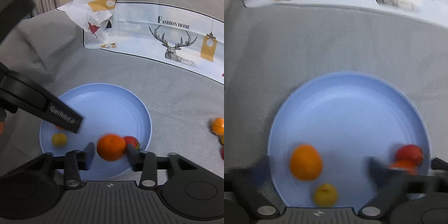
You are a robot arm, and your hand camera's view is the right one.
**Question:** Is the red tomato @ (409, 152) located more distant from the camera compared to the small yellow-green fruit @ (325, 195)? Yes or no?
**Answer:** yes

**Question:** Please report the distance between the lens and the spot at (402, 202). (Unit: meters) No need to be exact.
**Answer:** Close to 0.06 meters.

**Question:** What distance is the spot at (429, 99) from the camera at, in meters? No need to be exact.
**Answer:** About 0.25 meters.

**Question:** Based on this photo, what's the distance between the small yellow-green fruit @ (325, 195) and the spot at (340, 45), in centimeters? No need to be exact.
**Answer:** Looks like 22 centimeters.

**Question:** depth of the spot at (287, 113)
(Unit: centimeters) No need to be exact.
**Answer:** Close to 19 centimeters.

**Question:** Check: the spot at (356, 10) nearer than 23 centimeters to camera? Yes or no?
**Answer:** no

